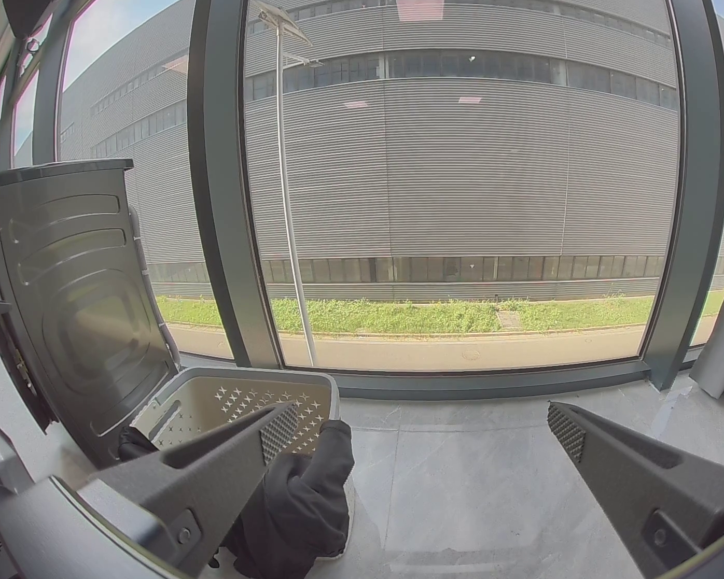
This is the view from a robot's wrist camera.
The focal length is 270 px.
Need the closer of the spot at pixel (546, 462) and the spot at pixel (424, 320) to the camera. the spot at pixel (546, 462)
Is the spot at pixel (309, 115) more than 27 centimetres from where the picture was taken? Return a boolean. true
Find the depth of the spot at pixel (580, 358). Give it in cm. 74.8 centimetres
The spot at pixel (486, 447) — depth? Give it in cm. 62.5 centimetres
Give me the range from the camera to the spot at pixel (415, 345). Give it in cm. 86.3 centimetres
